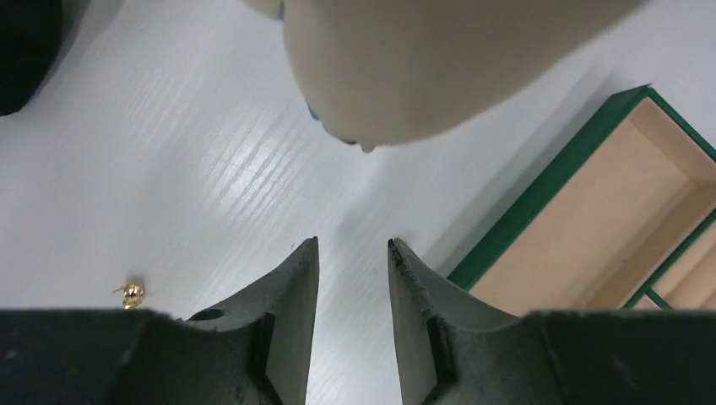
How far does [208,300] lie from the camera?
0.607ft

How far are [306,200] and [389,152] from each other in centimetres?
4.8

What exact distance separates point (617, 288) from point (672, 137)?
76 millimetres

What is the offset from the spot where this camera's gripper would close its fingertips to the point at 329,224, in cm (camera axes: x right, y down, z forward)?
(-1.2, -0.6, 3.5)

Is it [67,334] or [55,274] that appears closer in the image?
[67,334]

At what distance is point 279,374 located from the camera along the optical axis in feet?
0.236

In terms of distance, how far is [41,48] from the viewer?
0.160 metres

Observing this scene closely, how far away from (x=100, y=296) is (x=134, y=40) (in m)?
0.128

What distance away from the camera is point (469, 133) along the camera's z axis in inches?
7.21

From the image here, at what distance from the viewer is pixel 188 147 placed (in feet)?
0.587

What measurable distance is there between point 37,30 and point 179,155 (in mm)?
75

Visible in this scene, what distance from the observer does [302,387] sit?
10.3cm

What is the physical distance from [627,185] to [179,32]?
23.6cm

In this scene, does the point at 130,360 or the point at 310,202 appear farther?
the point at 310,202

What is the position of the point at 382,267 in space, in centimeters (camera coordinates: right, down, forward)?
(1.3, 3.2, 18.7)

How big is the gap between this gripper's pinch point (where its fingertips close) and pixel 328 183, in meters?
0.044

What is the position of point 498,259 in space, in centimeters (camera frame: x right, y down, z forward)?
(7.2, 2.8, 18.5)

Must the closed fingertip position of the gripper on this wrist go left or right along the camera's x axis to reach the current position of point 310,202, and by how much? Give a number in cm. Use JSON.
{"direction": "left", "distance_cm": 2.1}

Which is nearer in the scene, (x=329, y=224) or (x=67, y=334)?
(x=67, y=334)

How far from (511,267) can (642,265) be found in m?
0.061

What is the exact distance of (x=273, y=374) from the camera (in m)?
0.066

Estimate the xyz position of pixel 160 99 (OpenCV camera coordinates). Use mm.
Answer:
(-95, -51, 177)

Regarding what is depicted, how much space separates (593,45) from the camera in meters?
0.182

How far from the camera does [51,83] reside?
0.572ft

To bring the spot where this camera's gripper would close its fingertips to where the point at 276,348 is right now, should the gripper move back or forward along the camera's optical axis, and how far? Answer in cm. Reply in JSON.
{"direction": "back", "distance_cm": 8.0}
